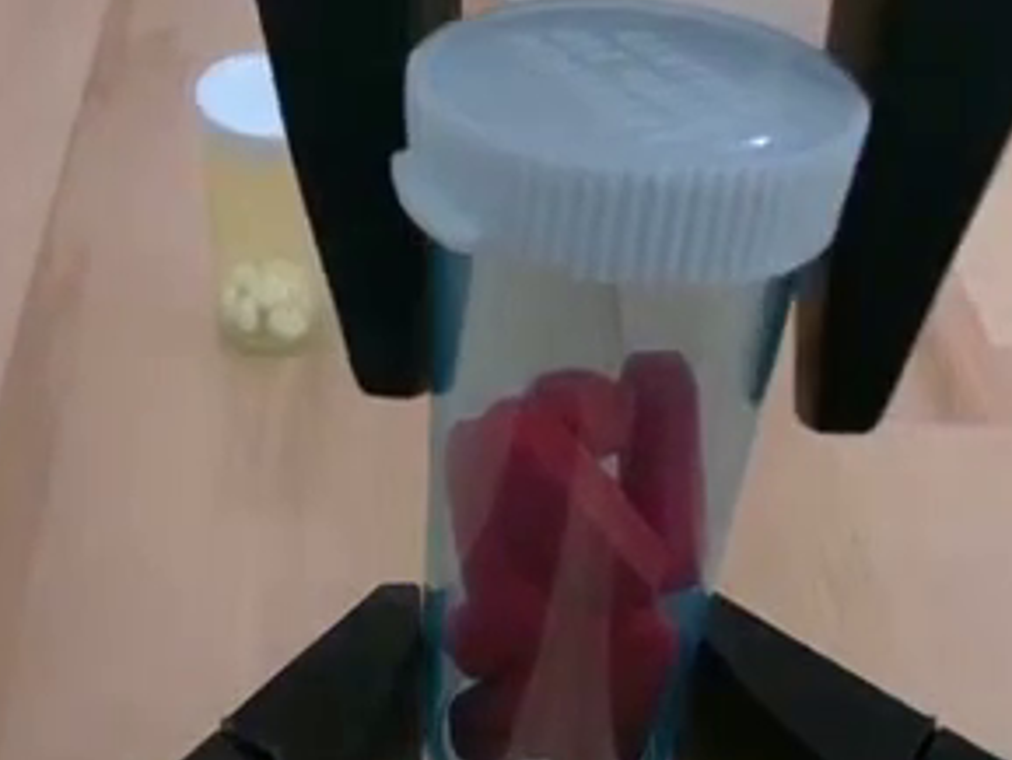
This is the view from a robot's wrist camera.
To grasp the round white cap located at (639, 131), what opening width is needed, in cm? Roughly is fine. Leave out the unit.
3
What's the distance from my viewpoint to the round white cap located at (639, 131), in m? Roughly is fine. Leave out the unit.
0.07
